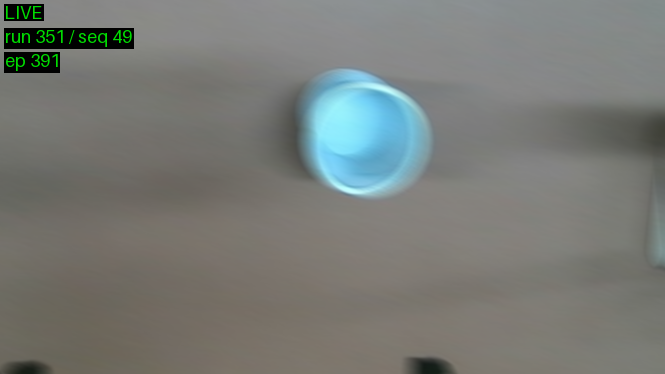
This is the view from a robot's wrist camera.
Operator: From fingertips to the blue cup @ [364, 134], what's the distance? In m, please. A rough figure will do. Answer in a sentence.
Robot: The distance from the fingertips to the blue cup @ [364, 134] is 0.43 m.
